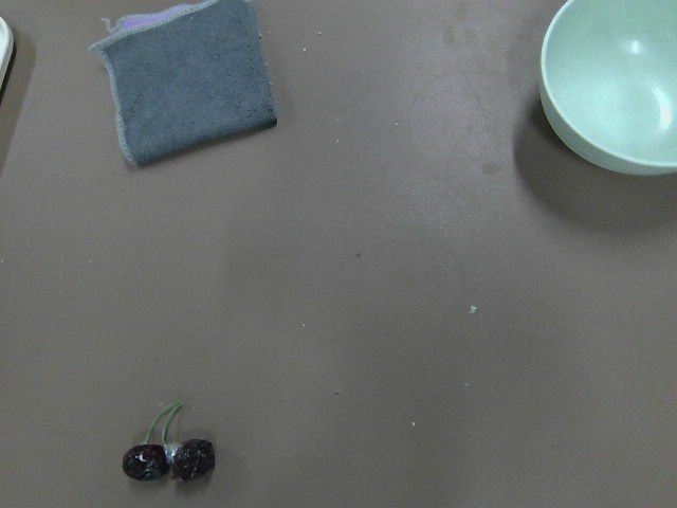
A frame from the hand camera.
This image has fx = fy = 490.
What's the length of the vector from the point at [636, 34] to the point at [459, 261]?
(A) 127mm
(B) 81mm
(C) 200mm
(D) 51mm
C
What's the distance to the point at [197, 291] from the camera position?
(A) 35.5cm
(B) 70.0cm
A
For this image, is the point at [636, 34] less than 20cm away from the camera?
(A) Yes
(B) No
B
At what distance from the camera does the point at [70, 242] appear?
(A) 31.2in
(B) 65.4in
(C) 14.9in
C
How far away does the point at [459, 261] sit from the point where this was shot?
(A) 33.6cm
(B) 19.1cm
A
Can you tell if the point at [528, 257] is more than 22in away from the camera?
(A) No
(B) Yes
A
